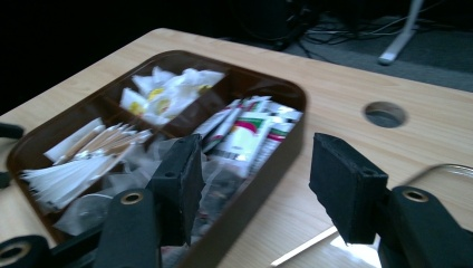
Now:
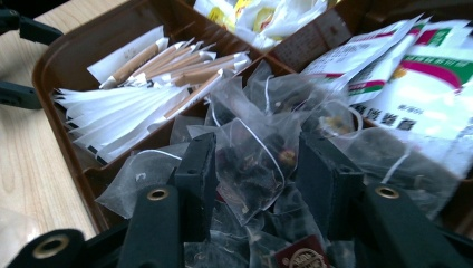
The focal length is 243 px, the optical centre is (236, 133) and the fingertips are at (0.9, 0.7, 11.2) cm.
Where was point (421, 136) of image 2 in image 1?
[240, 161]
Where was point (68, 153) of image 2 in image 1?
[33, 207]
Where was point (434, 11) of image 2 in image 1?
[265, 89]
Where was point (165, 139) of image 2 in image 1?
[98, 188]
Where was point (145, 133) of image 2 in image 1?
[86, 186]
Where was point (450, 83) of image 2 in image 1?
[253, 131]
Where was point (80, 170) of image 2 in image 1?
[42, 214]
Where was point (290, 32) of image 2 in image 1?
[177, 113]
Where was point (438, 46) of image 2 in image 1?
[253, 111]
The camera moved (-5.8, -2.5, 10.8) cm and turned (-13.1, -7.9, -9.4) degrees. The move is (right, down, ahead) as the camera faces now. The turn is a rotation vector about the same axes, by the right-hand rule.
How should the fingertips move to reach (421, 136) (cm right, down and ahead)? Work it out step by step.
In image 1: (240, 161)
Lens distortion: small
Without the rotation = (240, 161) rotated by (13.1, 7.9, 9.4) degrees = (274, 108)
Shift in x = 274 − 421 = -147 px
Pixels from centre = 274 − 236 = 38 px
Depth = (focal length × move right − pixels from centre × move ahead) ÷ shift = (243 × (-5.8) − 38 × 10.8) ÷ (-147) = (-1409.4 − 410.4) ÷ (-147) = -1819.8 ÷ (-147) = 12.4 cm
Right of the camera = (x − centre x) × depth ÷ focal length = (421 − 236) × 12.4 ÷ 243 = 9.4 cm
Down from the camera = (y − centre y) × depth ÷ focal length = (136 − 133) × 12.4 ÷ 243 = 0.2 cm
Offset = (right, down, depth) − fingertips = (9.4, 0.2, 12.4) − (0.9, 0.7, 11.2) = (8.5, -0.5, 1.2) cm
If I closed now, would that point be between the fingertips? no
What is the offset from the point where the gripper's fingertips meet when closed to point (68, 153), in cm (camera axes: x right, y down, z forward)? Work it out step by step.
In image 1: (33, 207)
Lens distortion: small
Without the rotation = (33, 207) rotated by (13.1, 7.9, 9.4) degrees = (85, 118)
Shift in y = 118 − 153 = -35 px
Pixels from centre = 118 − 133 = -15 px
Depth = (focal length × move down − pixels from centre × move ahead) ÷ shift = (243 × (-2.5) − (-15) × 10.8) ÷ (-35) = (-607.5 − (-162)) ÷ (-35) = -445.5 ÷ (-35) = 12.7 cm
Right of the camera = (x − centre x) × depth ÷ focal length = (68 − 236) × 12.7 ÷ 243 = -8.8 cm
Down from the camera = (y − centre y) × depth ÷ focal length = (153 − 133) × 12.7 ÷ 243 = 1.0 cm
Offset = (right, down, depth) − fingertips = (-8.8, 1.0, 12.7) − (0.9, 0.7, 11.2) = (-9.7, 0.3, 1.5) cm
If I closed now, would that point be between the fingertips? no
